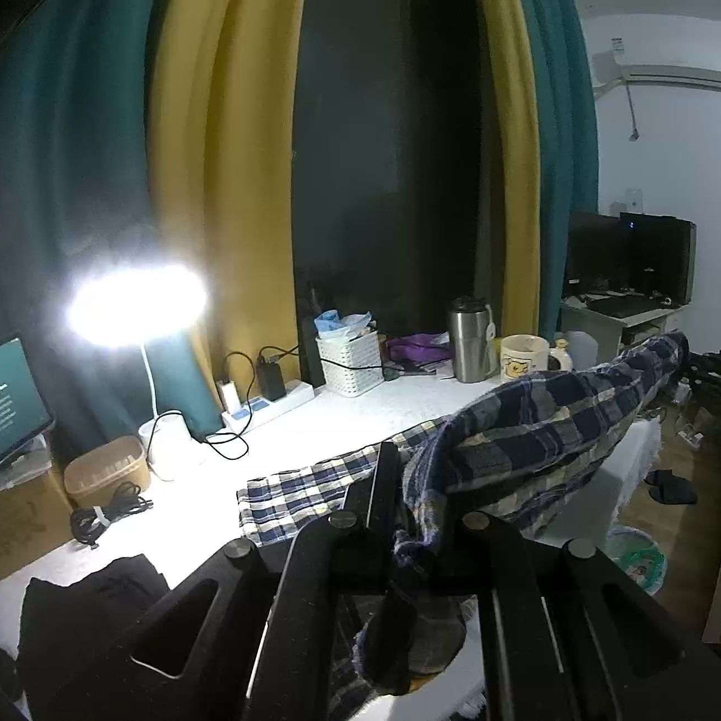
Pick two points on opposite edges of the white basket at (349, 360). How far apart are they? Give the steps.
True size ≈ 12.3 cm
Edges: (322, 369), (381, 362)
Apparent size = √((381 − 322)² + (369 − 362)²) = 59 px
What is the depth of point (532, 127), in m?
0.736
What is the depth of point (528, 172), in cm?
78.7
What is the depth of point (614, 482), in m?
0.382
